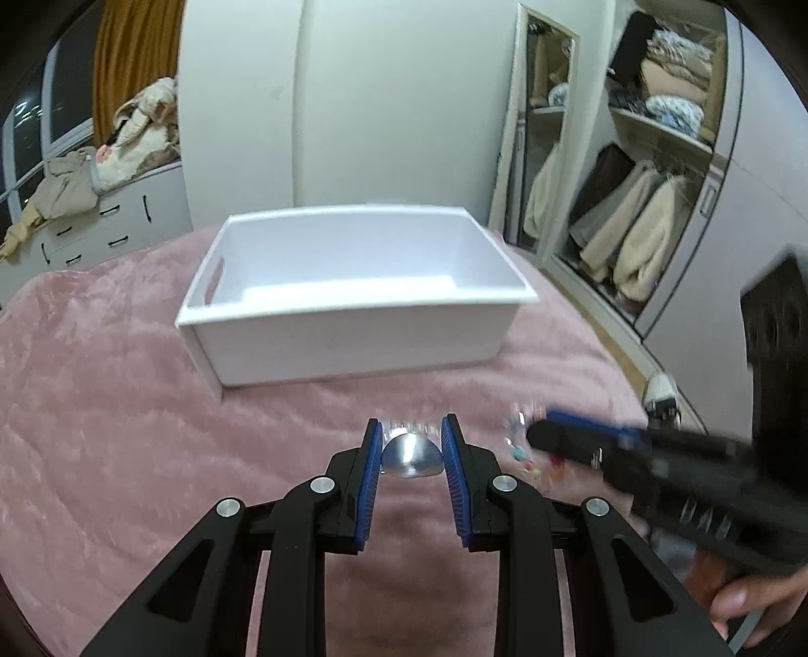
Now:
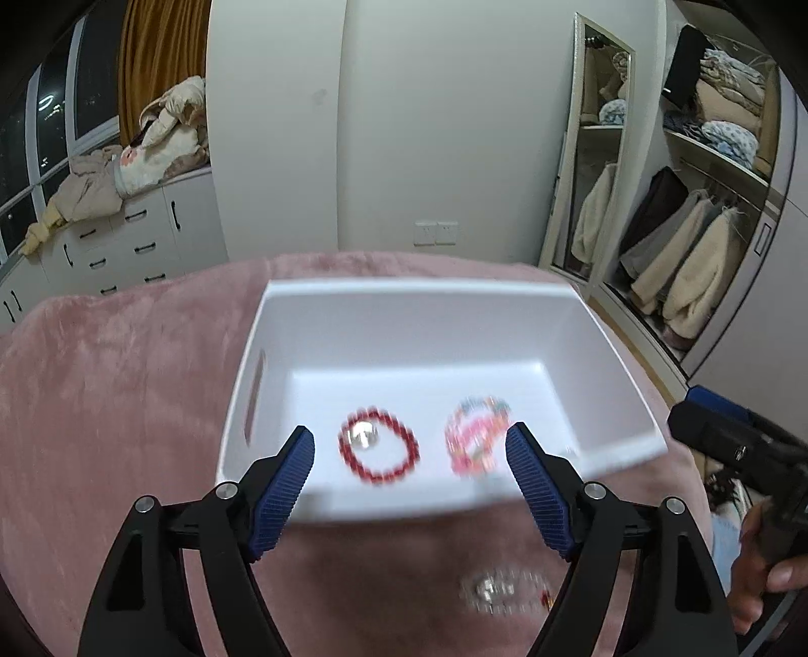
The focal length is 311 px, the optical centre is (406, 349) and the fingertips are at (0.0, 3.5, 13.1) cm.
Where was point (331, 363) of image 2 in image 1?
[276, 277]
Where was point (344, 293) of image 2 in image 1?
[288, 217]
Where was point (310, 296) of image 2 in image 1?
[261, 221]
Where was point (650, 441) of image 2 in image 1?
[519, 292]
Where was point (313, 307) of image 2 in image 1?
[261, 229]
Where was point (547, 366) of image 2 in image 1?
[452, 276]
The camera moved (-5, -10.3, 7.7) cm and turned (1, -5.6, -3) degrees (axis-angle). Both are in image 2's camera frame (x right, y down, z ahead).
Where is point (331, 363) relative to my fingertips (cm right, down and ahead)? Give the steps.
Same point in image 1: (276, 277)
Lens distortion: too large to triangulate
Estimated depth: about 29.4 cm
Right of the camera: about -7.3 cm
Down from the camera: about 1.3 cm
From the fingertips = (right, down, depth) - fingertips = (-7.3, 1.3, 29.4) - (0.0, 3.5, 13.1) = (-7.3, -2.2, 16.3) cm
Would closing now pinch that exact spot? no
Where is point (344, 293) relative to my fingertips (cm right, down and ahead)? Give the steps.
Same point in image 1: (288, 217)
Lens distortion: too large to triangulate
Estimated depth: about 24.1 cm
Right of the camera = (x - centre x) * depth / focal length = (344 - 406) * 24.1 / 311 = -4.8 cm
Down from the camera = (y - centre y) * depth / focal length = (293 - 349) * 24.1 / 311 = -4.3 cm
From the fingertips = (right, down, depth) - fingertips = (-4.8, -4.3, 24.1) - (0.0, 3.5, 13.1) = (-4.8, -7.8, 11.0) cm
Would closing now pinch that exact spot? no
